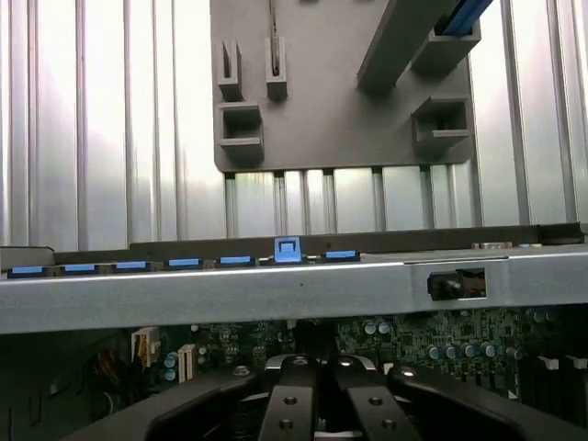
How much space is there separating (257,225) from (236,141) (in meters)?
0.07

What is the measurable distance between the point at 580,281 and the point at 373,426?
96 mm

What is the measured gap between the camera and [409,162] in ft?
0.97

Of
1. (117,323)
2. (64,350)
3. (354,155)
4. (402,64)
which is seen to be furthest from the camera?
(354,155)

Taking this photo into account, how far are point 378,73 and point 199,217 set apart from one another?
0.589ft

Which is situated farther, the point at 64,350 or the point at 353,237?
the point at 353,237

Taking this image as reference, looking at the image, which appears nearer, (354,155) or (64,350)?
(64,350)

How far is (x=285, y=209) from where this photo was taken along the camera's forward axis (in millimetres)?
299

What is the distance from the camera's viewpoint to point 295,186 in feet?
0.98

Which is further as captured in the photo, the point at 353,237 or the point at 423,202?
the point at 423,202

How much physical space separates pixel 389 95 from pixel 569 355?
0.24m

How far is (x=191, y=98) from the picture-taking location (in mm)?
304

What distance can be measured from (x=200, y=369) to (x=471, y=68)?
329 mm

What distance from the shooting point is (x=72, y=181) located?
29.6 centimetres

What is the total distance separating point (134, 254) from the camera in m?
0.28

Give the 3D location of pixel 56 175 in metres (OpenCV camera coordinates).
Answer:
(-0.196, -0.041, 0.296)

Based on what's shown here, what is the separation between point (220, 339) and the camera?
26.8 centimetres

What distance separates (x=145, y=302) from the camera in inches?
4.69

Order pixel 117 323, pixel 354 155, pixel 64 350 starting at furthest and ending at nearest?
pixel 354 155
pixel 64 350
pixel 117 323

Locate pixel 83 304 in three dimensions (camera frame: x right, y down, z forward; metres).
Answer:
(-0.070, 0.026, 0.119)

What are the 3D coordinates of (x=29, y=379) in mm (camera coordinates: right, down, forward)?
(-119, 70, 162)

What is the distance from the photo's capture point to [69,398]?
7.46 inches

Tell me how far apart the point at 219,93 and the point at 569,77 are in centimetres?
29.8
